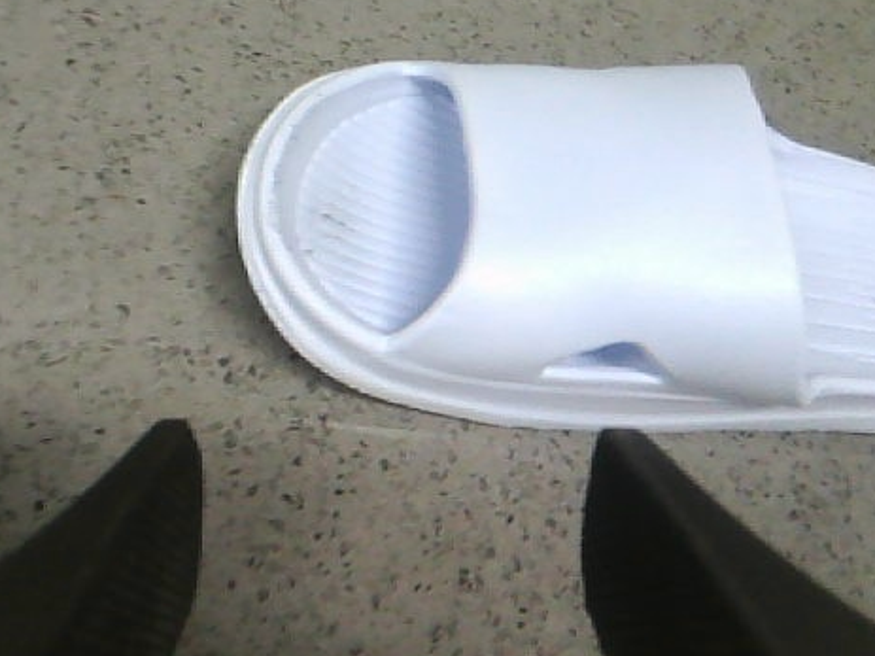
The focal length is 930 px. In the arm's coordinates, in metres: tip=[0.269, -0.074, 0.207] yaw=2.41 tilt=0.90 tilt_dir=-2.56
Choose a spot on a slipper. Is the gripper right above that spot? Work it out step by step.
Slipper: at (505, 244)
Where the gripper would land: (243, 588)
Error right in the image ≈ 0.043 m
Error up in the image ≈ 0.069 m
Image right, in the arm's axes = (cos(yaw), sin(yaw)) = (cos(2.41), sin(2.41)) = (-0.744, 0.668)
Image up, in the arm's axes = (-sin(yaw), cos(yaw)) = (-0.668, -0.744)
Move = error right × image right + error up × image up = 0.043 × (-0.744, 0.668) + 0.069 × (-0.668, -0.744) = (-0.078, -0.023) m
New position = tip + move = (0.269, -0.074) + (-0.078, -0.023) = (0.191, -0.097) m
Length of the move = √((-0.078)² + (-0.023)²) = 0.081 m
Lined up (within 0.02 m)? 0.081 ≥ 0.02, so no
